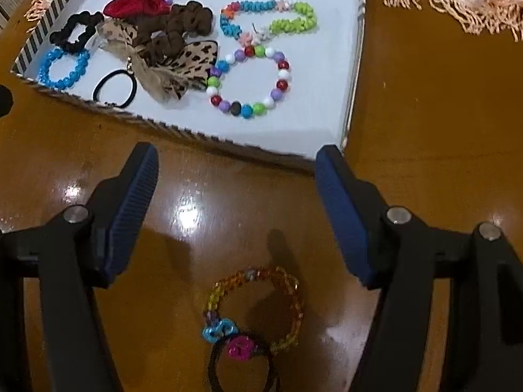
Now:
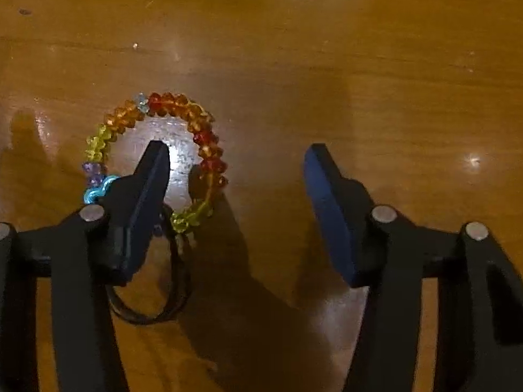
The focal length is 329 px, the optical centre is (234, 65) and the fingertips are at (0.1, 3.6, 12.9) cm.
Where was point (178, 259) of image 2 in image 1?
[273, 370]
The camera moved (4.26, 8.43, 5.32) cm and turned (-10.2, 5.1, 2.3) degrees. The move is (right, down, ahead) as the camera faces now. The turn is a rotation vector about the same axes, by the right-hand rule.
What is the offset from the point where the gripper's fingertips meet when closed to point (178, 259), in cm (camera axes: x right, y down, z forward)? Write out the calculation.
Match in image 1: (273, 370)
Lens distortion: too large to triangulate
Depth ~ 12.6 cm
Right of the camera ~ -2.5 cm
Down from the camera ~ 8.6 cm
From the fingertips = (right, down, depth) - fingertips = (-2.5, 8.6, 12.6) - (0.1, 3.6, 12.9) = (-2.6, 5.0, -0.3) cm
Between the fingers? no
